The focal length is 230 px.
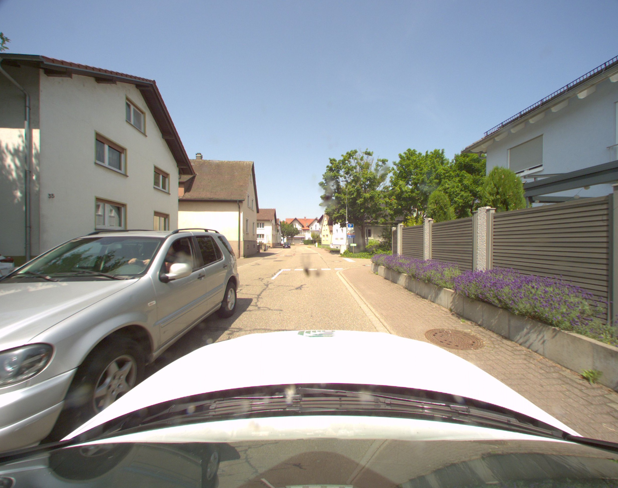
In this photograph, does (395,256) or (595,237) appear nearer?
(595,237)

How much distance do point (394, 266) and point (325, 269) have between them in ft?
17.8

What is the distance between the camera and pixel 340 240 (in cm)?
3539

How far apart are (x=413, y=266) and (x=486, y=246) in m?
1.96

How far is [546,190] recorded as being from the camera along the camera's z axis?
490 centimetres

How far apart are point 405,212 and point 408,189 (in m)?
5.60

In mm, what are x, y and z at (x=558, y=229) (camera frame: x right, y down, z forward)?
(3543, -192, 3336)

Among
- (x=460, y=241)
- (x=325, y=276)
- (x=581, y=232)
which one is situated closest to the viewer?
(x=581, y=232)

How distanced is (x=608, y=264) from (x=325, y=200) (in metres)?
22.2

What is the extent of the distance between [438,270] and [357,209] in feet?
63.4

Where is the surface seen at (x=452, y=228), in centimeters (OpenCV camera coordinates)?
(352, -34, 586)

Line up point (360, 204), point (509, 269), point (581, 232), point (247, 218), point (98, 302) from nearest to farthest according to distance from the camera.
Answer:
point (98, 302), point (581, 232), point (509, 269), point (360, 204), point (247, 218)

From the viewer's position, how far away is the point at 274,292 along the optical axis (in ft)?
22.8

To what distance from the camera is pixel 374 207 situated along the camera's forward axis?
22.3 m

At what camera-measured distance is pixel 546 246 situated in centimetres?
352

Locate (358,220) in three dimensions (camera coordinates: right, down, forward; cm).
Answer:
(477, -232, 2428)

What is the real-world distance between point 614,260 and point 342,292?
5021 millimetres

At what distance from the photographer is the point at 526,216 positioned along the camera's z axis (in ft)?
12.6

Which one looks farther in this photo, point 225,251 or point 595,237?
point 225,251

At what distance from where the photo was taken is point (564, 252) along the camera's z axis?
327 centimetres

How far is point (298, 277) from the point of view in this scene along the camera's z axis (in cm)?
980

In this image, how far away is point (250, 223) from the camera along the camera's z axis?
25.6 m

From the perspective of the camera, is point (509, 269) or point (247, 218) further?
point (247, 218)
